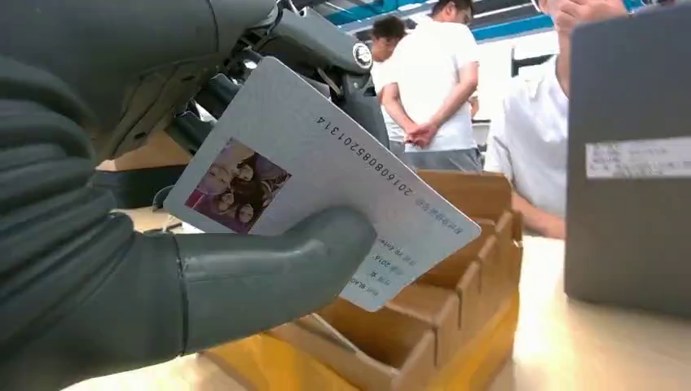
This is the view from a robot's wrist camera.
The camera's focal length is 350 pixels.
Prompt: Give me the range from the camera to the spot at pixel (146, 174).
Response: About 102.5 centimetres

